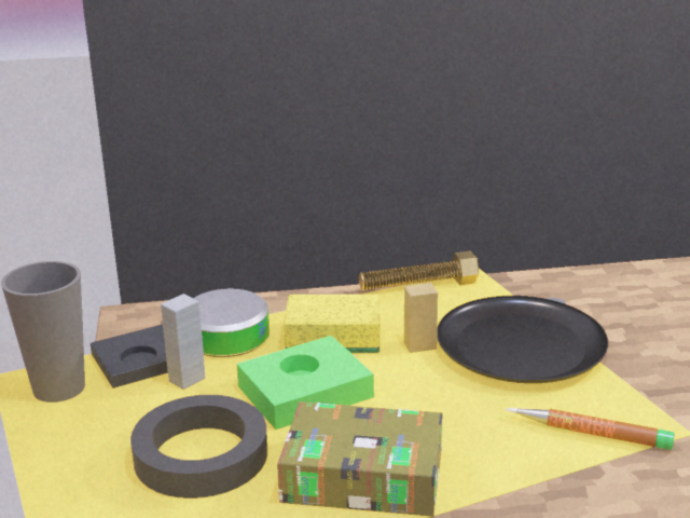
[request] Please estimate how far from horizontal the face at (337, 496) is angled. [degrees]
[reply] 90
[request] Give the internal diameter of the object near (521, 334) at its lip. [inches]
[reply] 6.4
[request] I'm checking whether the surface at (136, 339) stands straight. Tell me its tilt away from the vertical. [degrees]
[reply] 90
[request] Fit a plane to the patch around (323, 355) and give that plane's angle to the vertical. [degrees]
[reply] 89
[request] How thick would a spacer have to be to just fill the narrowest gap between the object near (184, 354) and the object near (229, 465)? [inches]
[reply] 1.9
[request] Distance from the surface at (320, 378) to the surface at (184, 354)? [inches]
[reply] 5.0
